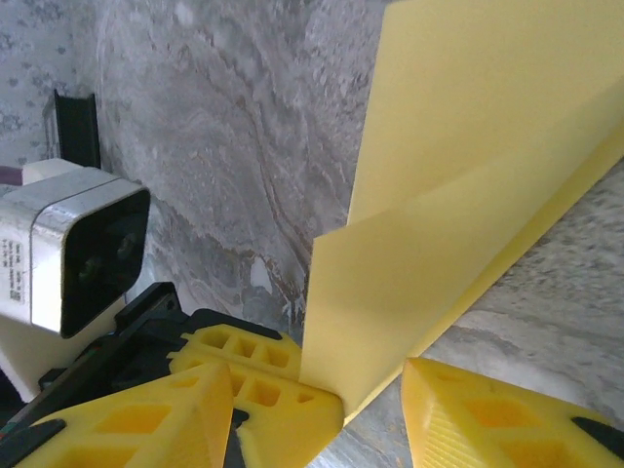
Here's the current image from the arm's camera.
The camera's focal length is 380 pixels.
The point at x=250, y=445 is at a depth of 11.7 centimetres.
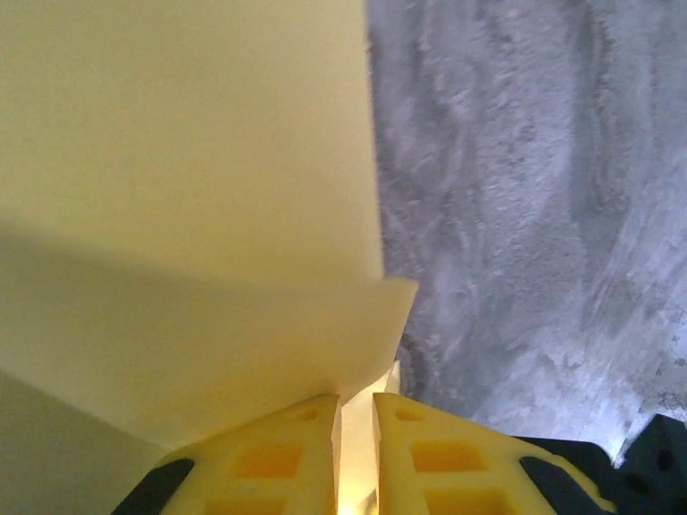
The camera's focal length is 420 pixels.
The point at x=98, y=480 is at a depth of 6.8 centimetres.
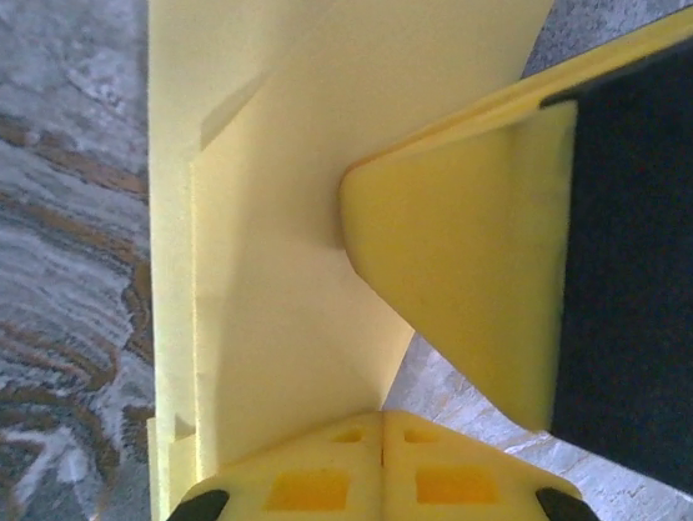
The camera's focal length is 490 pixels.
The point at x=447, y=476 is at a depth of 7.0 centimetres.
